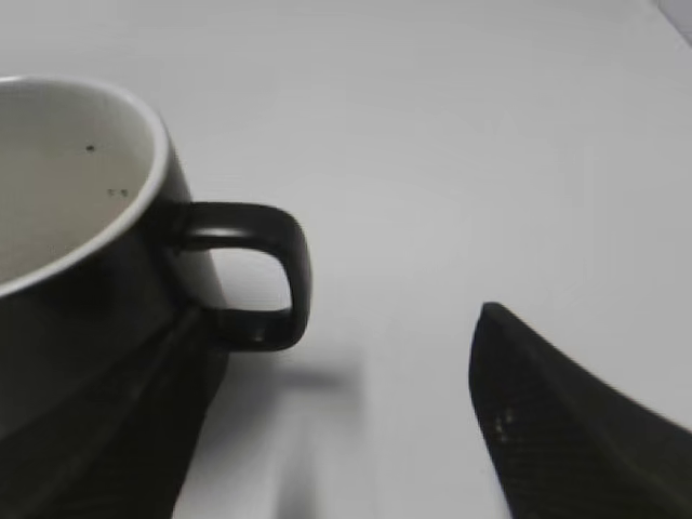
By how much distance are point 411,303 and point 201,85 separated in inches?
6.98

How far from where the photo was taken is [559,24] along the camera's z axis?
0.361 metres

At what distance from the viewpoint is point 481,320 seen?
0.115m

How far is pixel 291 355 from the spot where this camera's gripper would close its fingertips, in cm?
7.0

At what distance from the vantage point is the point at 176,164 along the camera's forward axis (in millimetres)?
131

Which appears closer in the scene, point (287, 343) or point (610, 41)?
point (287, 343)

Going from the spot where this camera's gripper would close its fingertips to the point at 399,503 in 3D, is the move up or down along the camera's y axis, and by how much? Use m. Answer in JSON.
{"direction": "down", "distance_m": 0.052}

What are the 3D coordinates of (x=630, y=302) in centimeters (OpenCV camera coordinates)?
(11.0, 2.4, 20.9)

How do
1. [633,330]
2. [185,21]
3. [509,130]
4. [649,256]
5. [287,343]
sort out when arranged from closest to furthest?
1. [287,343]
2. [633,330]
3. [649,256]
4. [509,130]
5. [185,21]

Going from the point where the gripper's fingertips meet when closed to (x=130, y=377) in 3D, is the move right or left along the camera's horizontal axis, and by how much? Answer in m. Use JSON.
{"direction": "left", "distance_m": 0.035}

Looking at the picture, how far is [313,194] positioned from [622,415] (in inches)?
7.07

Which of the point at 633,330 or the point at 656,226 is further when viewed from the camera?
the point at 656,226

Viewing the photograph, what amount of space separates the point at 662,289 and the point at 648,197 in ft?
0.182

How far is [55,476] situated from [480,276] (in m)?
0.175

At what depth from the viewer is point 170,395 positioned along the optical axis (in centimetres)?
9.6

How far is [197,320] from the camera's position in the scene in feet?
0.369

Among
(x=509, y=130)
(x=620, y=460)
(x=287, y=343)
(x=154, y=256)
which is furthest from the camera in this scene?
(x=509, y=130)

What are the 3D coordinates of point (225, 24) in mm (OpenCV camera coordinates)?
(-78, -138, 341)

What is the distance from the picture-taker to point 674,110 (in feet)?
0.978

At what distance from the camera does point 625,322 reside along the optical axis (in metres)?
0.203

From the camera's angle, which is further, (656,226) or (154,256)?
(656,226)

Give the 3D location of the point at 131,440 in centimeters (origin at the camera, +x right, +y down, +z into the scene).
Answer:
(-3.2, 3.0, 8.0)

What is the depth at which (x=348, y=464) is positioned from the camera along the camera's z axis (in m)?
0.163

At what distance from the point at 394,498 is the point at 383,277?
82mm

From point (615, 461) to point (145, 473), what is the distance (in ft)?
0.226

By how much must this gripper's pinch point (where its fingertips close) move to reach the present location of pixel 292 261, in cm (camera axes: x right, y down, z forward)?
(-1.3, -2.0, 0.9)

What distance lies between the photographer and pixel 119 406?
0.265 ft
